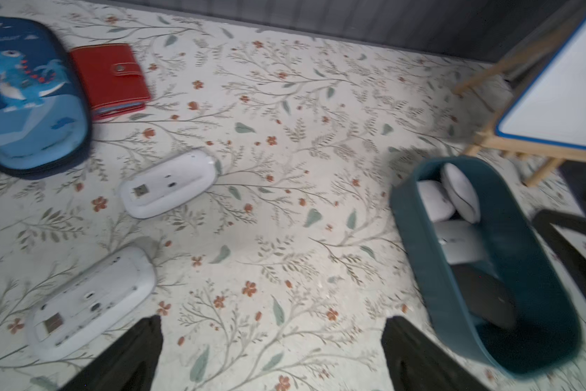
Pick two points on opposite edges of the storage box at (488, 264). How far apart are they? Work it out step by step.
True size ≈ 17.2 cm
Edge pixels: (424, 300), (536, 239)
Apparent size = √((536 − 424)² + (300 − 239)²) = 128 px
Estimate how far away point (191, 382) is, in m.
0.23
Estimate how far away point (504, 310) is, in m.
0.31
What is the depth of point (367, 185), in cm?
36.7
